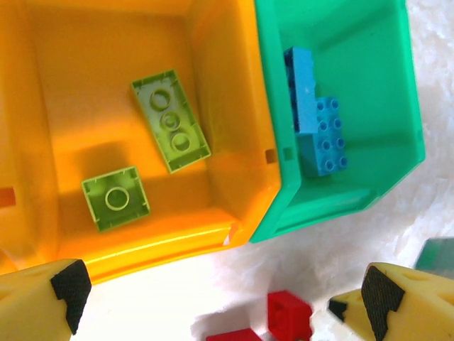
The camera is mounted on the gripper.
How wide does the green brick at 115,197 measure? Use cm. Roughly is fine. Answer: Roughly 3 centimetres.
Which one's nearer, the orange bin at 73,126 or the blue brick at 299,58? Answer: The orange bin.
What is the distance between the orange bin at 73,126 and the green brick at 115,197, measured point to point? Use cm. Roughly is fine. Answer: Roughly 5 centimetres.
